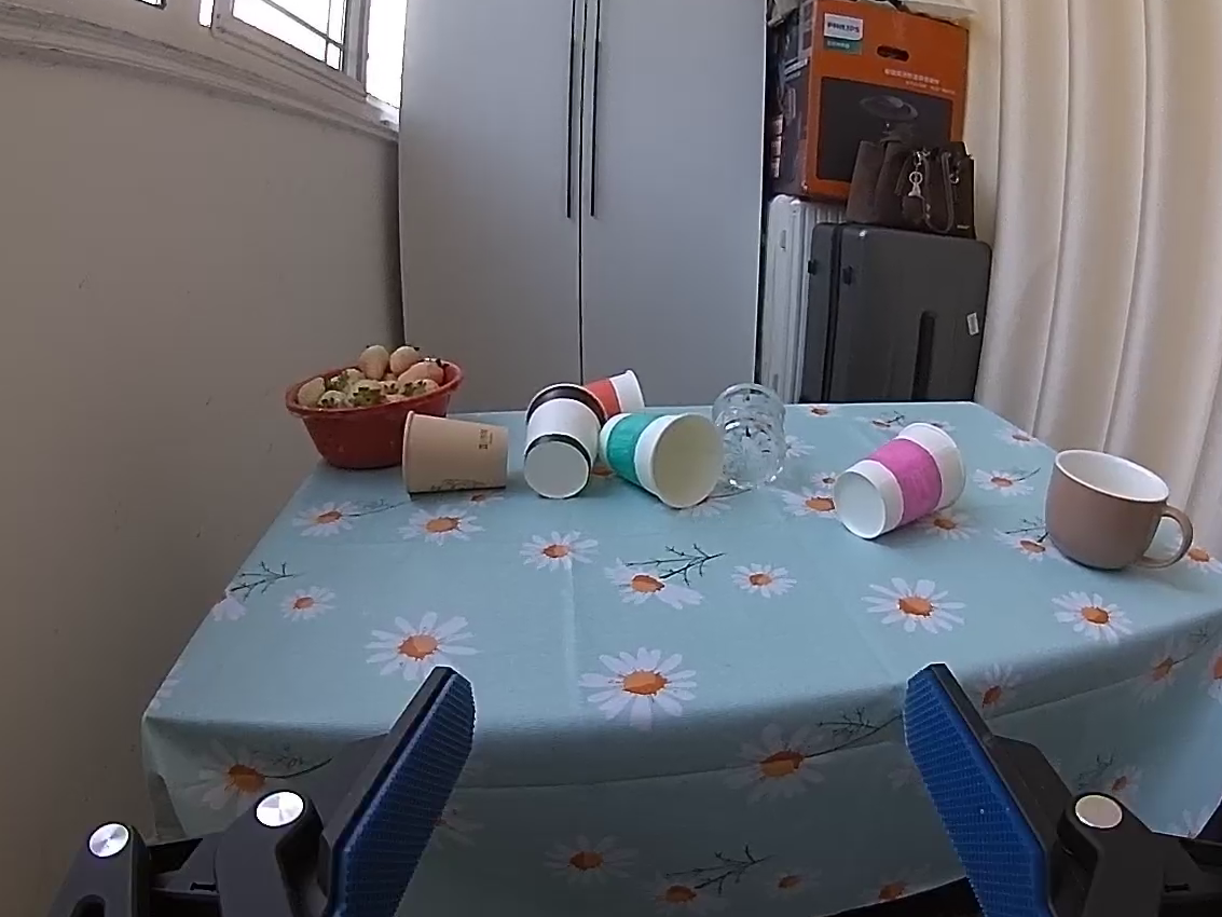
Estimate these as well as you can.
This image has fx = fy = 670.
- Wedging a spacer between the pink-banded cup at pixel [900, 483] and the beige mug, should it be placed just right or left of the beige mug in the image?
- left
- Tapping the teal-banded cup at pixel [660, 451] on its left side as the camera sees it: will that move the teal-banded cup at pixel [660, 451] away from the pink-banded cup at pixel [900, 483]?
- no
- If two balls were rolled at equal speed straight from the camera, one to the beige mug and one to the red cup at pixel [617, 393], which object would be hit later, the beige mug or the red cup at pixel [617, 393]?
- the red cup
- If the goal is to get the beige mug farther from the photo's vertical midline, should I tap its right or left side?
- left
